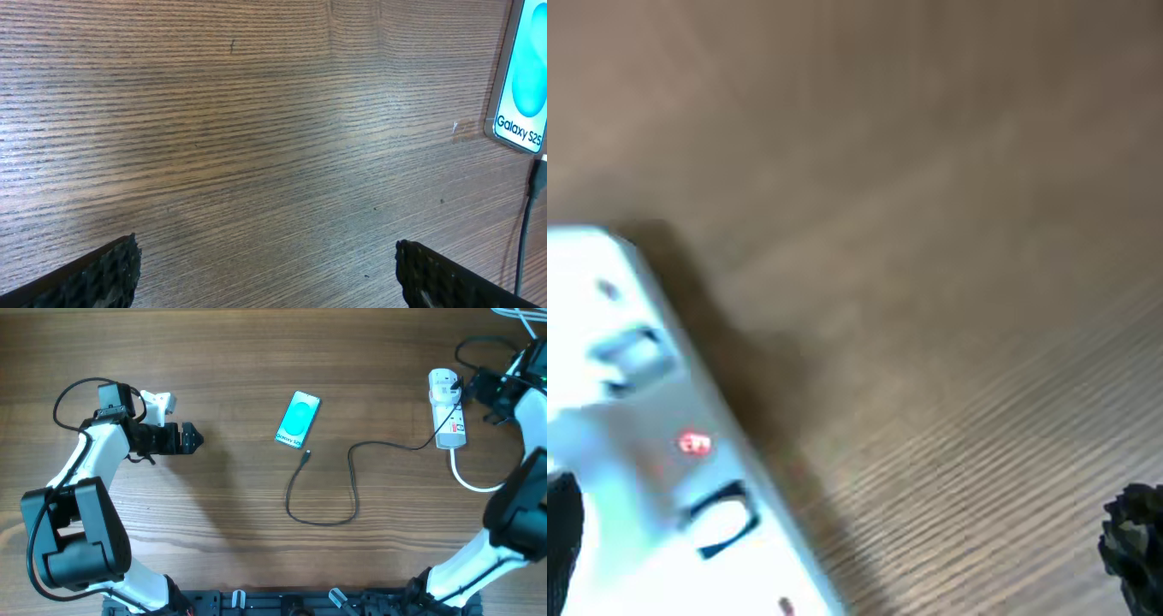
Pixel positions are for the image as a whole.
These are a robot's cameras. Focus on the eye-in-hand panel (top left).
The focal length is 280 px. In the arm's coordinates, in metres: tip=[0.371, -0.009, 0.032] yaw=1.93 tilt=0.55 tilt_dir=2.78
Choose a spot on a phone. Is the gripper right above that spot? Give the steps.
Phone: pixel (523, 81)
Spot straight below the gripper: (235, 217)
Offset right in the image ≈ 0.235 m
Offset up in the image ≈ 0.087 m
Image right, in the arm's axes = (cos(yaw), sin(yaw)) = (cos(1.93), sin(1.93)) = (-0.352, 0.936)
Image up, in the arm's axes = (-sin(yaw), cos(yaw)) = (-0.936, -0.352)
Move = offset right × image right + offset up × image up = 0.235 × (-0.352, 0.936) + 0.087 × (-0.936, -0.352) = (-0.164, 0.189) m
Target = tip + move = (0.371, -0.009) + (-0.164, 0.189) = (0.207, 0.180) m
Distance to move = √((-0.164)² + 0.189²) = 0.250 m
Lined up (within 0.02 m)? 0.250 ≥ 0.02, so no
